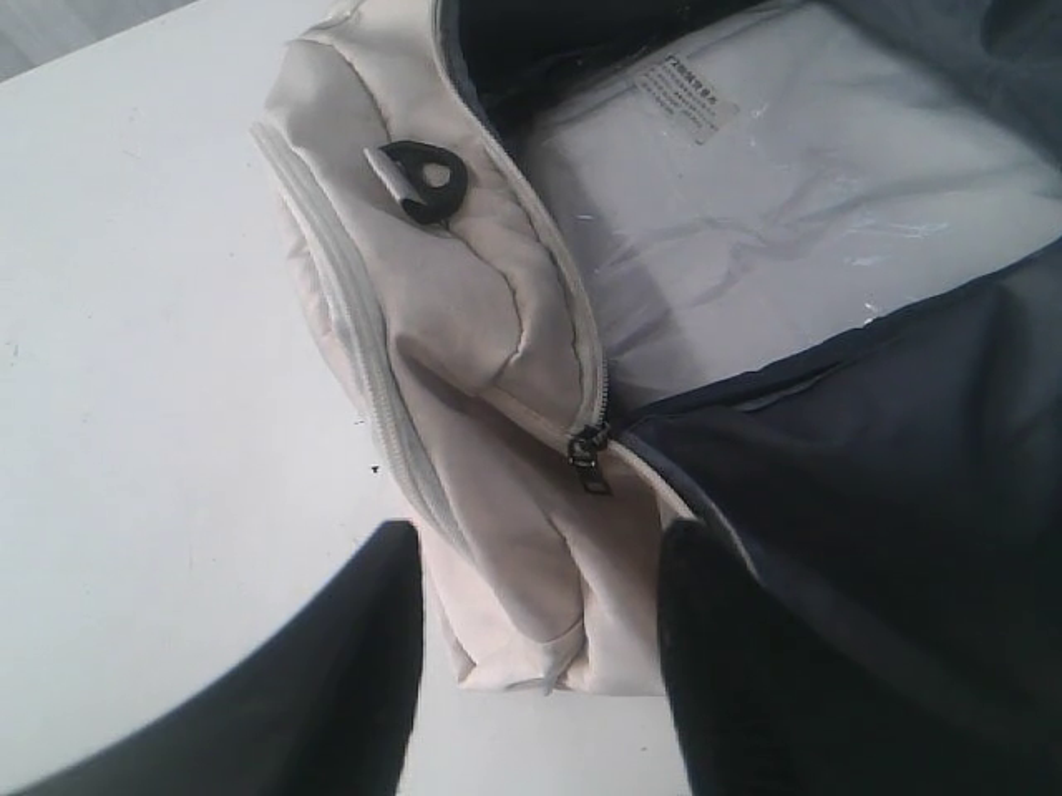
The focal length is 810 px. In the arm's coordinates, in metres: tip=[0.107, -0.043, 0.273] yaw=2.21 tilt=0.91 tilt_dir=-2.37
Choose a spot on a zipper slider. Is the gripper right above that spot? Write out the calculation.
Zipper slider: pixel (588, 443)
Spot straight below the gripper: (639, 761)
Error right in the image ≈ -0.004 m
Error up in the image ≈ 0.084 m
Image right, in the arm's axes = (cos(yaw), sin(yaw)) = (cos(2.21), sin(2.21)) = (-0.597, 0.803)
Image up, in the arm's axes = (-sin(yaw), cos(yaw)) = (-0.803, -0.597)
Move = error right · image right + error up · image up = -0.004 · (-0.597, 0.803) + 0.084 · (-0.803, -0.597) = (-0.065, -0.053) m
Goal = tip + move = (0.107, -0.043) + (-0.065, -0.053) = (0.042, -0.096) m
Length of the move = √((-0.065)² + (-0.053)²) = 0.084 m
Lined up (within 0.02 m)? 0.084 ≥ 0.02, so no
